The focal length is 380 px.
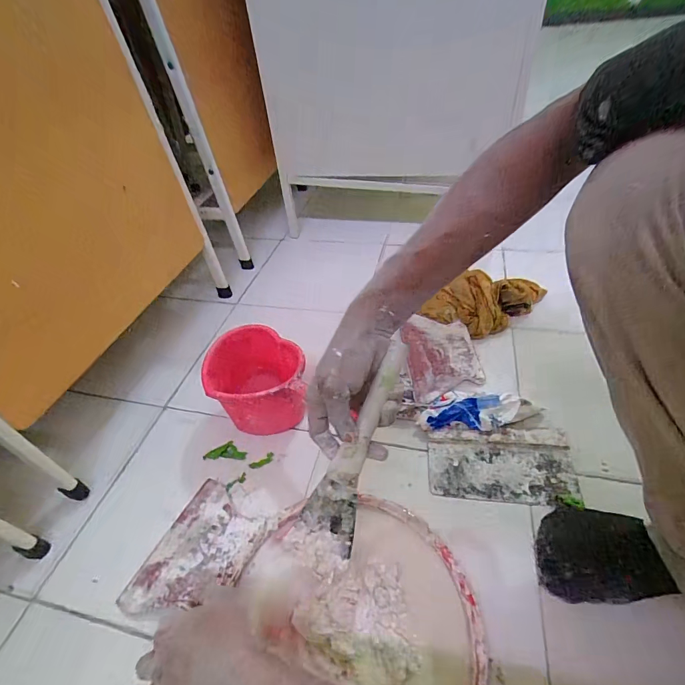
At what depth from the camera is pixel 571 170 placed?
0.350 meters

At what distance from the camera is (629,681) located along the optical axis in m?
0.374

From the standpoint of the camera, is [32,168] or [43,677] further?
[32,168]

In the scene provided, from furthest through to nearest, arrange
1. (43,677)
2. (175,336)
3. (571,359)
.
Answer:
(175,336) > (571,359) > (43,677)

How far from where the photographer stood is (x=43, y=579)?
0.482 m

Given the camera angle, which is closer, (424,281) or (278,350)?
(424,281)

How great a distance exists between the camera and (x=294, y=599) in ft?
1.463

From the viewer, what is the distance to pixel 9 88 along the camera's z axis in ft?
1.879

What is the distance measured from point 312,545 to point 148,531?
0.271 metres

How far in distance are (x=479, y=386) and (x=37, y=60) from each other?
0.824 metres

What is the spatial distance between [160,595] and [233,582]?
8.9 centimetres

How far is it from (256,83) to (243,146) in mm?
194

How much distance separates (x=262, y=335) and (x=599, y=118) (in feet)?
1.548

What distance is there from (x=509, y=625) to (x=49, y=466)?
60.2 cm

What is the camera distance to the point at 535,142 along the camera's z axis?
1.100 feet

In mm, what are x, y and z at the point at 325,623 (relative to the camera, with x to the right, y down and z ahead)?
(-18, 301, 407)

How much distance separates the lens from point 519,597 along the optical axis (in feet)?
1.448

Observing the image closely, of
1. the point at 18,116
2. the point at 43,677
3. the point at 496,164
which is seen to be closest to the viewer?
the point at 496,164

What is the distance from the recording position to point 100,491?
0.570m

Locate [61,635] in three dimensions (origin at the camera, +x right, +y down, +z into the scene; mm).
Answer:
(-322, 336, 436)

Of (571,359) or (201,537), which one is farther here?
(571,359)

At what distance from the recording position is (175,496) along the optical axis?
55.7 centimetres

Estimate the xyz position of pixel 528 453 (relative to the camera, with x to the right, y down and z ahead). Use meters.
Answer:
(0.265, 0.159, 0.542)
